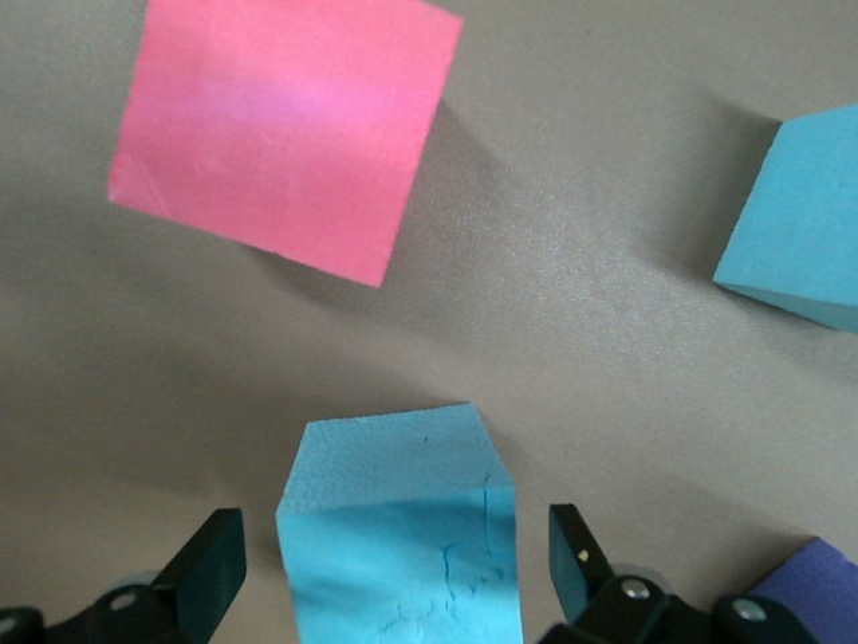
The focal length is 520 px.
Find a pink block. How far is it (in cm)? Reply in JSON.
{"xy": [278, 117], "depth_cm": 10.5}
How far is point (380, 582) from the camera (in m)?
0.13
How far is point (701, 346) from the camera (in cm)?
19.1
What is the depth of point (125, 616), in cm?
9.8
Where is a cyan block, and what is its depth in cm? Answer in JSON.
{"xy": [397, 509], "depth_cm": 12.7}
